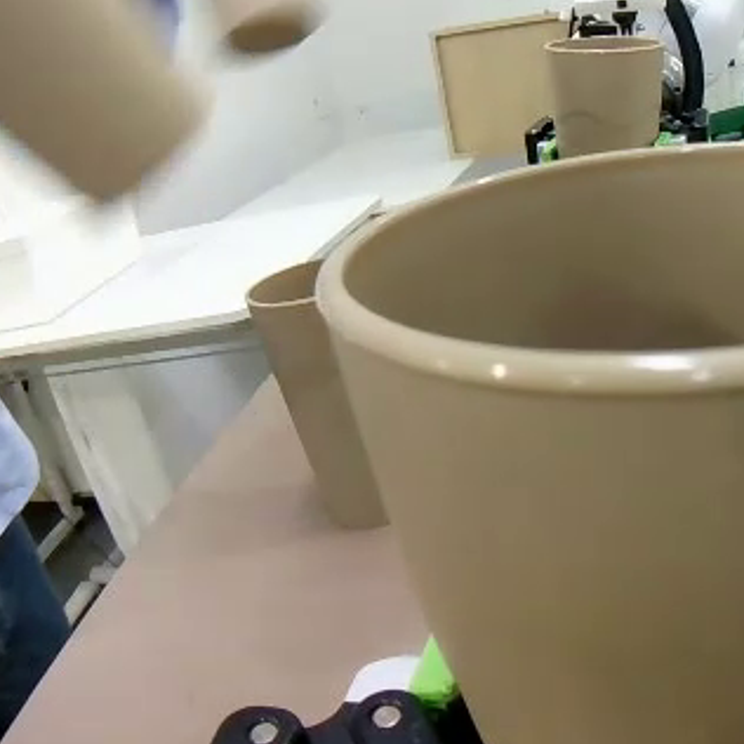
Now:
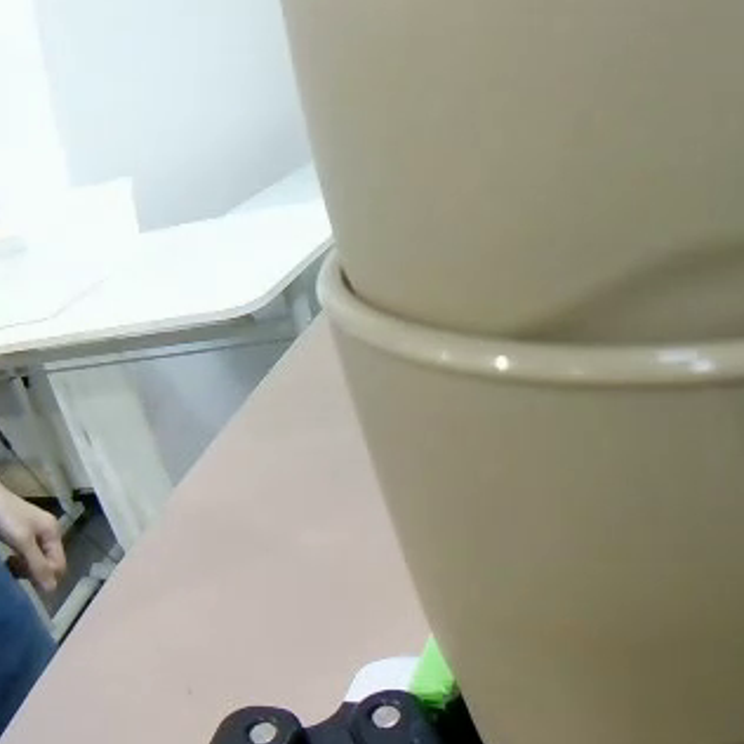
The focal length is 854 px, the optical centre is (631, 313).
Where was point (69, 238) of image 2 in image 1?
[69, 243]
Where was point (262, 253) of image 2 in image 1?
[262, 257]
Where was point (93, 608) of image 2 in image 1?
[92, 613]
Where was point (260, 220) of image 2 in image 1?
[259, 224]
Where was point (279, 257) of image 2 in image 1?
[278, 262]
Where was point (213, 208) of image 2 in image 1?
[212, 212]
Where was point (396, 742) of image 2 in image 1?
on the gripper
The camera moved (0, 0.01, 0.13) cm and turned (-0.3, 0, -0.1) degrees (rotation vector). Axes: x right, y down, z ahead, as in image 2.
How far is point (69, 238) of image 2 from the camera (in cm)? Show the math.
Match in image 1: (69, 243)
Lens distortion: too large to triangulate
Depth by eye ≈ 118.1 cm
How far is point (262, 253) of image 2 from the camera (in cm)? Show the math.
Match in image 1: (262, 257)
Lens distortion: too large to triangulate
Depth by eye ≈ 126.5 cm
